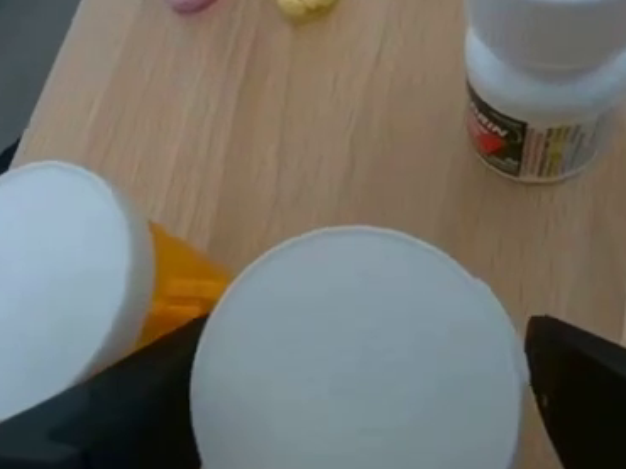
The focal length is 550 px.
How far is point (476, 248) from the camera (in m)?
0.136
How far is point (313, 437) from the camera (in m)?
0.070
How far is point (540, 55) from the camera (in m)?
0.096
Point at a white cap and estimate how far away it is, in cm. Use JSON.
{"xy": [356, 393], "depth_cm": 7.1}
